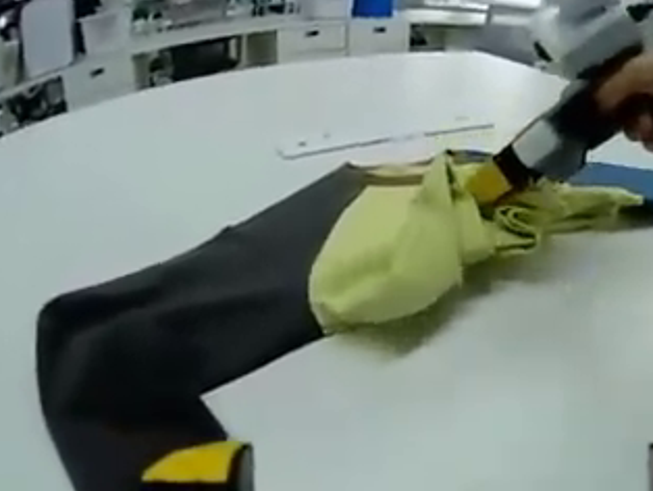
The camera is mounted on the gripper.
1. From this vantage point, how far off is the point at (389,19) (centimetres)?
About 232.4 cm from the camera.
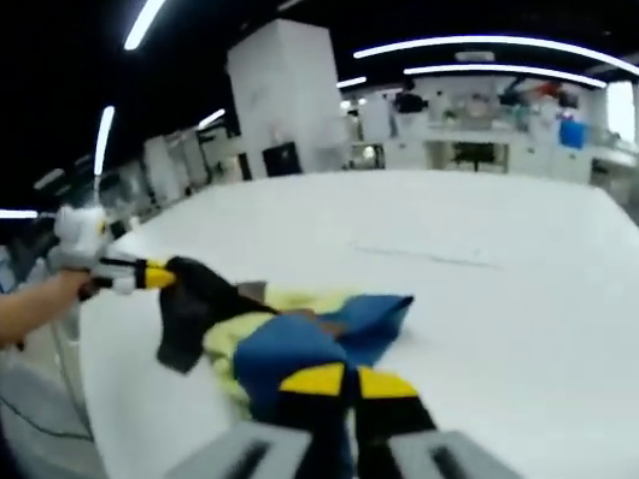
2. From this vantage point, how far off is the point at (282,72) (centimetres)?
About 244.6 cm from the camera.
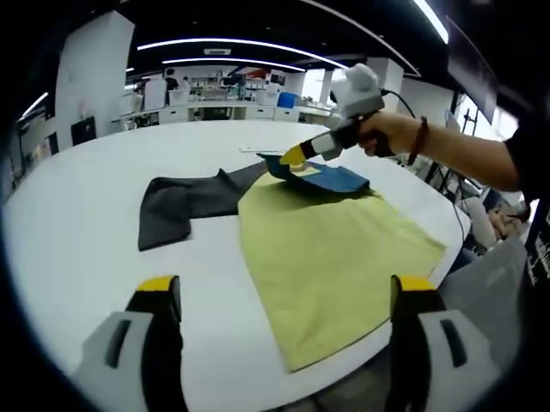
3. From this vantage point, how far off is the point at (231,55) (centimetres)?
About 462.5 cm from the camera.
